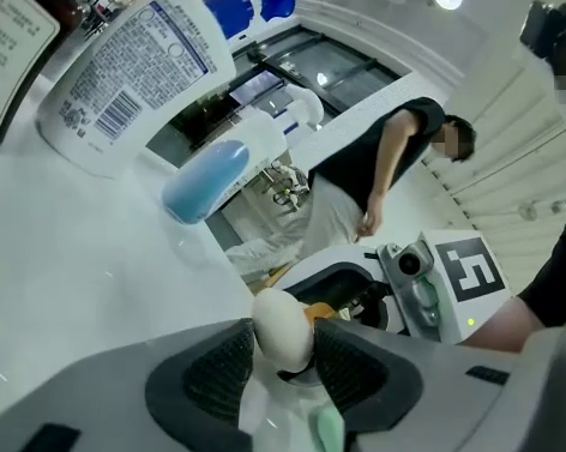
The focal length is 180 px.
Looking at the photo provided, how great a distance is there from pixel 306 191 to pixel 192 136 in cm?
299.8

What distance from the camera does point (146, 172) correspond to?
0.134 meters

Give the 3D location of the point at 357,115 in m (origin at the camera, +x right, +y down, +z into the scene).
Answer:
(1.143, -1.696, 2.413)

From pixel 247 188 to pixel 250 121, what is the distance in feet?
7.002

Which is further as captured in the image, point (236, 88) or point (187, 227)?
point (236, 88)

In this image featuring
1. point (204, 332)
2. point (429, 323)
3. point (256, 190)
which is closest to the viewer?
point (204, 332)

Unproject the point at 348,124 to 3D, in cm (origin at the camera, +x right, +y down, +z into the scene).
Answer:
(97.1, -152.6, 241.3)

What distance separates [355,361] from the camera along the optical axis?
6.9 centimetres

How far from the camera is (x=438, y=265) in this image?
0.122 meters

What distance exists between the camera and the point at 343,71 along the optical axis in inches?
118.66

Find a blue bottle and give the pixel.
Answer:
[205,181]

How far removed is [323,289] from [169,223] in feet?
0.505

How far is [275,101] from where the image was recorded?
307.4cm

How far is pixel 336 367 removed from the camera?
0.246ft

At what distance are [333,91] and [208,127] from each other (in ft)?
8.332

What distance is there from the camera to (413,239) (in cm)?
204.2

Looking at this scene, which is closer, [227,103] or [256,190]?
[256,190]

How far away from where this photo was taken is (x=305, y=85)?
114.61 inches

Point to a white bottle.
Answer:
(136, 64)
